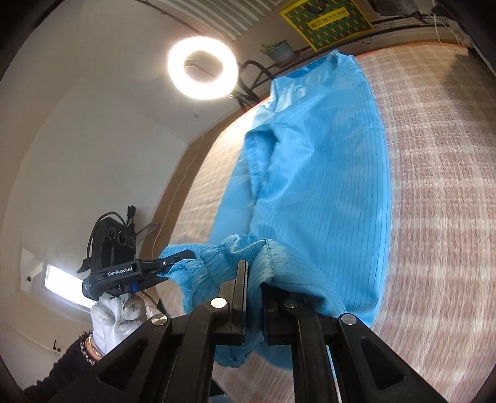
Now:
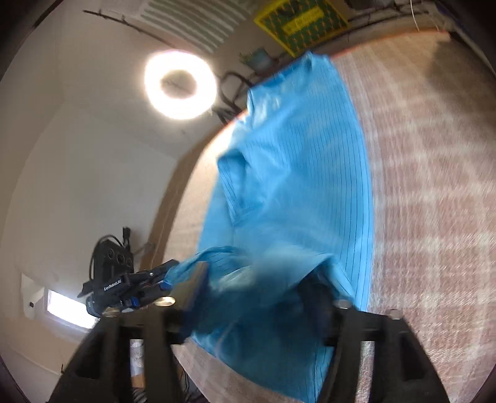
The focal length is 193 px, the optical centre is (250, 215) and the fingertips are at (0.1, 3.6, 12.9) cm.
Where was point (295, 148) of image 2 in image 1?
[320, 133]
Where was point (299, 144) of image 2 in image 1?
[324, 130]
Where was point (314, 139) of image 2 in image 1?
[339, 127]
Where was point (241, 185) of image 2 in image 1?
[266, 161]
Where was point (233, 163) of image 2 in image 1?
[260, 140]
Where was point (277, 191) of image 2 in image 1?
[301, 169]
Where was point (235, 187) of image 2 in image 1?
[259, 163]
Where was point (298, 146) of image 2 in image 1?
[323, 131]
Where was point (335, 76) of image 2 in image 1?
[360, 74]
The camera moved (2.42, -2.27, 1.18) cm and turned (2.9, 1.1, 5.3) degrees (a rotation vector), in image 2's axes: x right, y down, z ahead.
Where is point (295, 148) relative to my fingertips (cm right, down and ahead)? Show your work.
Match in image 1: (320, 133)
Lens distortion: too large to triangulate
Depth by eye ≈ 22.1 cm
Right of the camera ≈ 5.5 cm
Down from the camera ≈ -8.1 cm
Offset = (right, down, depth) − fingertips = (5.5, -8.1, 22.1) − (0.1, 3.6, 12.9) = (5.4, -11.7, 9.2) cm
Would the fingertips close on that exact spot? no
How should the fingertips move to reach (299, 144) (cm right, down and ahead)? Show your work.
Match in image 1: (324, 130)
Lens distortion: too large to triangulate
Depth by eye ≈ 21.8 cm
Right of the camera ≈ 5.9 cm
Down from the camera ≈ -8.6 cm
Offset = (right, down, depth) − fingertips = (5.9, -8.6, 21.8) − (0.1, 3.6, 12.9) = (5.8, -12.2, 8.9) cm
Would the fingertips close on that exact spot? no
